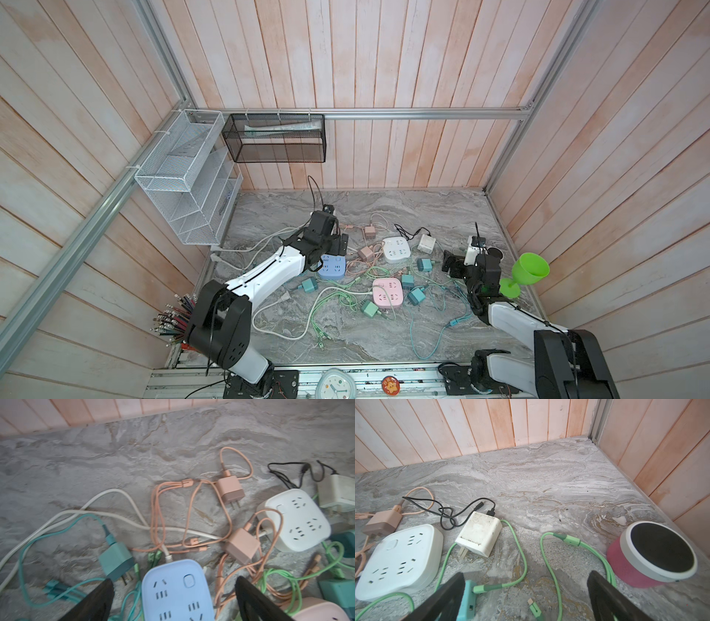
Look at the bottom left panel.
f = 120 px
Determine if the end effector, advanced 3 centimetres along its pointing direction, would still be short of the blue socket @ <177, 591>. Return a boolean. true
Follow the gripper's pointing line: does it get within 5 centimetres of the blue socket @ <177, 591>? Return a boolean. false
